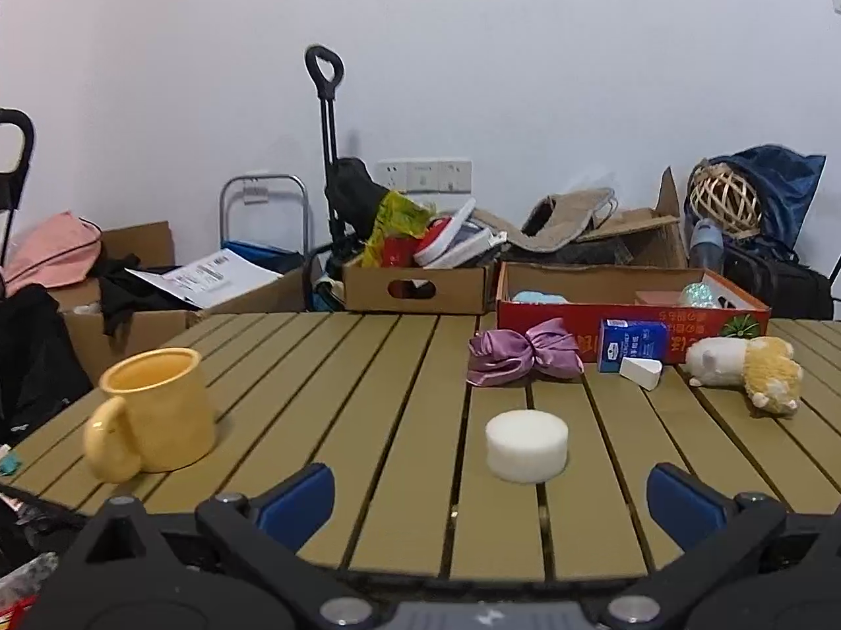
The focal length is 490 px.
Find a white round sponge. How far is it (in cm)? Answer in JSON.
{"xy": [526, 445], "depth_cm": 33.6}
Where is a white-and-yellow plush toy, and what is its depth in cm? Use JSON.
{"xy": [749, 371], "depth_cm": 44.0}
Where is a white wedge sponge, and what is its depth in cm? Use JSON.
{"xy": [642, 372], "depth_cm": 49.7}
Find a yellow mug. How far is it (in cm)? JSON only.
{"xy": [152, 412], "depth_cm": 31.2}
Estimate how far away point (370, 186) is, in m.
1.062
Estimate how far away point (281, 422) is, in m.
0.420
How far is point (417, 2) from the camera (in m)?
1.083
